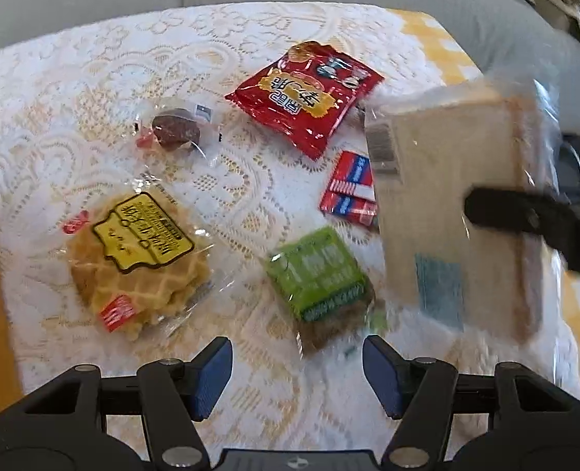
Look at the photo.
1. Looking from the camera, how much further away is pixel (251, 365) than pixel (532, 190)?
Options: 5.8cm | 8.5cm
8.5cm
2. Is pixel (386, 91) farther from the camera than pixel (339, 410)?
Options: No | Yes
Yes
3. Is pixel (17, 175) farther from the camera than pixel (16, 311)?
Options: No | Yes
Yes
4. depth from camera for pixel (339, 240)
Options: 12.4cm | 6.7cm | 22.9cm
22.9cm
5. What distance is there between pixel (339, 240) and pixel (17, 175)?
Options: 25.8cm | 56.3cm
25.8cm
